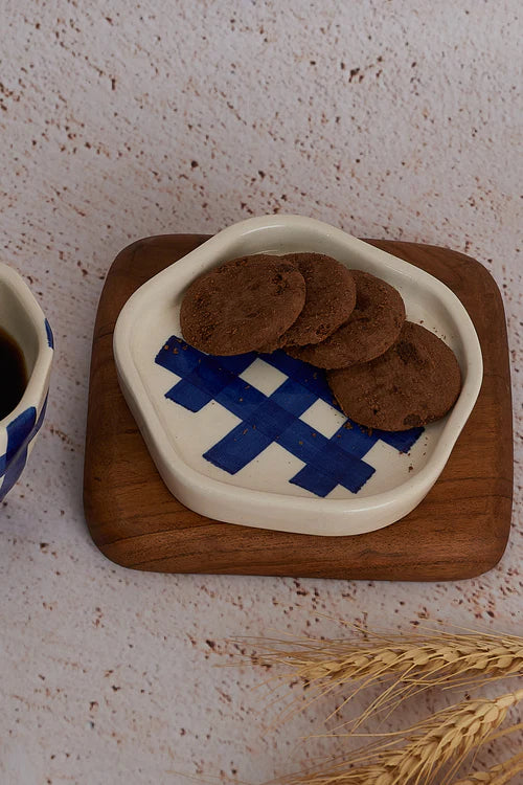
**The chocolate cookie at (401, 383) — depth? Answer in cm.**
About 71.1 cm

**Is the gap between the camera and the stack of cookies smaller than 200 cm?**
Yes

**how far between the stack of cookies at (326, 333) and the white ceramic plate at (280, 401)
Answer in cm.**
About 4.3 cm

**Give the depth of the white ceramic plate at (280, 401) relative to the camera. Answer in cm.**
About 72.5 cm

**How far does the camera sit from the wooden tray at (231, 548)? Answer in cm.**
About 69.2 cm

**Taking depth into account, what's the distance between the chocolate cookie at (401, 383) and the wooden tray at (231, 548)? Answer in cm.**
About 11.0 cm

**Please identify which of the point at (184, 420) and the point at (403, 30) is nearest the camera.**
The point at (184, 420)

